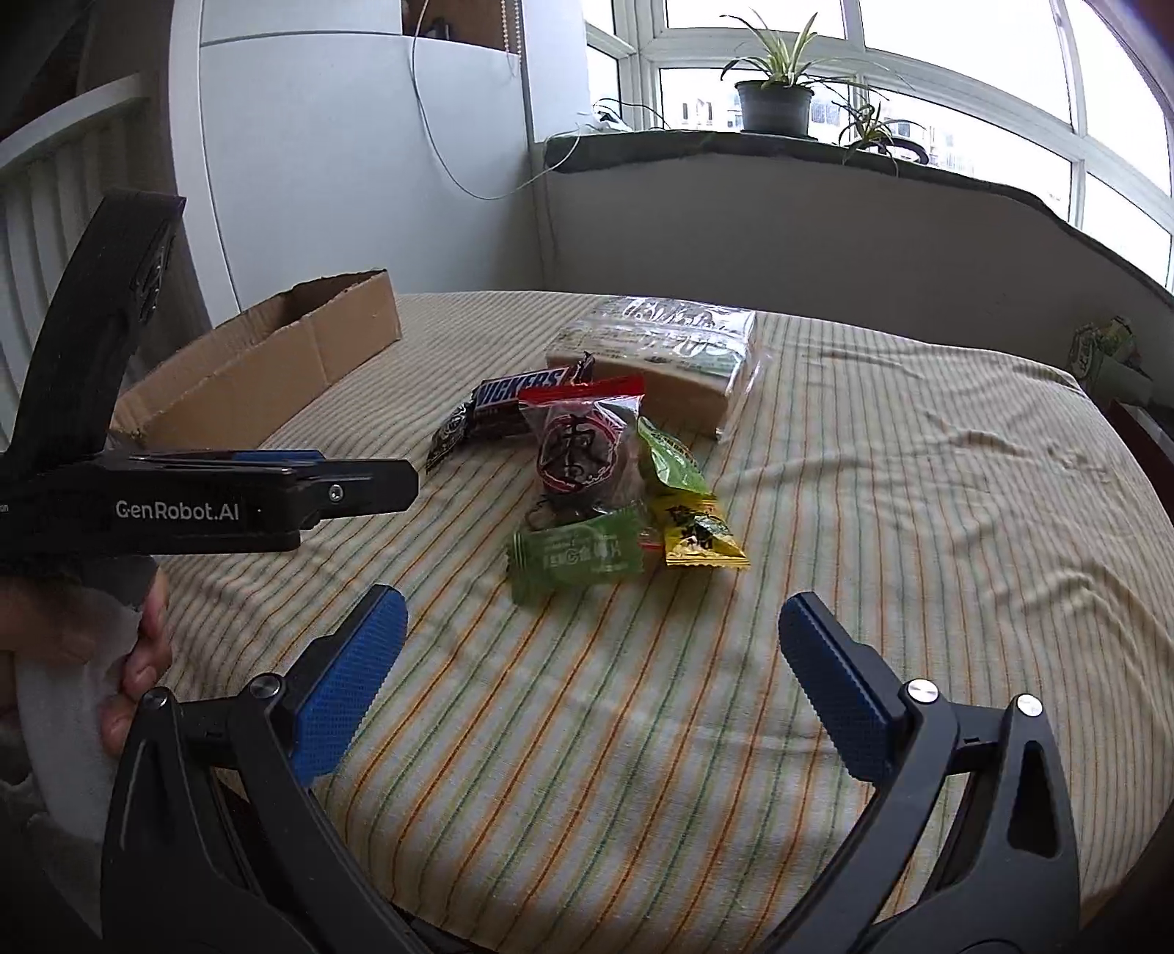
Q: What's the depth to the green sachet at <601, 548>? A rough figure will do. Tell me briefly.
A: 14 centimeters or so.
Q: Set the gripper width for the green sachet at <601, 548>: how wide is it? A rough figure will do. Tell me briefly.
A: Around 2 centimeters across.
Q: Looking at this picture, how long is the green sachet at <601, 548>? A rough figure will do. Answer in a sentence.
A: I make the green sachet at <601, 548> about 5 centimeters.
